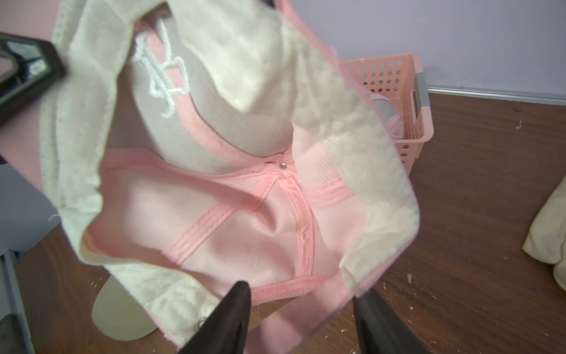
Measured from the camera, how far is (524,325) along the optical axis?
0.644 feet

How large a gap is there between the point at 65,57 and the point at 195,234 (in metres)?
0.116

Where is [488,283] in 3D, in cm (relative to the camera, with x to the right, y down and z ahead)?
(22.0, 11.0, 22.2)

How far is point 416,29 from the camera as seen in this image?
36.7 centimetres

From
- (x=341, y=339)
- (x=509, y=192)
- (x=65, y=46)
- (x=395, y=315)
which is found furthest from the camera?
(x=509, y=192)

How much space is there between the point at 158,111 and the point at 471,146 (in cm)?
42.7

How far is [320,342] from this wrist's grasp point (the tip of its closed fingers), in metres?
0.187

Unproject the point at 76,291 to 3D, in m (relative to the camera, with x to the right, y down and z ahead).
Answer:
(-0.388, 0.189, 0.354)

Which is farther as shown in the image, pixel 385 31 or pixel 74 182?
pixel 385 31

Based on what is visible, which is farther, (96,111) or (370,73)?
(370,73)

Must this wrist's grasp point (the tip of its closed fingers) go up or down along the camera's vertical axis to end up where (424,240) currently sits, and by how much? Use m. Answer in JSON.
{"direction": "down", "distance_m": 0.026}

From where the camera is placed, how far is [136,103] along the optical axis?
0.416 feet

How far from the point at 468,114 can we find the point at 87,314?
0.731 metres

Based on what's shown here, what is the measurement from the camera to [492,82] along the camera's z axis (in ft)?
1.182

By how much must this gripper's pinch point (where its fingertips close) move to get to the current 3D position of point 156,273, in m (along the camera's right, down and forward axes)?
(-0.084, 0.004, 0.025)

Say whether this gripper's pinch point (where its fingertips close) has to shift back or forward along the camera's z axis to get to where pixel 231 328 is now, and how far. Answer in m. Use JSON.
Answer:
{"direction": "back", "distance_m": 0.023}

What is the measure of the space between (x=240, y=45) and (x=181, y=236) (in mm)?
126

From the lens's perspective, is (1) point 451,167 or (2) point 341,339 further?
(1) point 451,167

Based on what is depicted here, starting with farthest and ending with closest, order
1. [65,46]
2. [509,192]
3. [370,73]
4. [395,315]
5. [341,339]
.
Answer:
[370,73]
[509,192]
[341,339]
[65,46]
[395,315]

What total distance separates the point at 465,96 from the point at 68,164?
56.1 centimetres

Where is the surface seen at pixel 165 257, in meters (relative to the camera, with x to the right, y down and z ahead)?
(-0.086, 0.050, 0.134)

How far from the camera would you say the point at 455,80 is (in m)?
0.389

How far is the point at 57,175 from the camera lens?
11.7 centimetres

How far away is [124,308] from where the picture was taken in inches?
12.26

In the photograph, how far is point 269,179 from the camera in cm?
17.9

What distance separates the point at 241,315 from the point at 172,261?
3.15 inches

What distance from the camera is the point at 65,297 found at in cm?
35.3
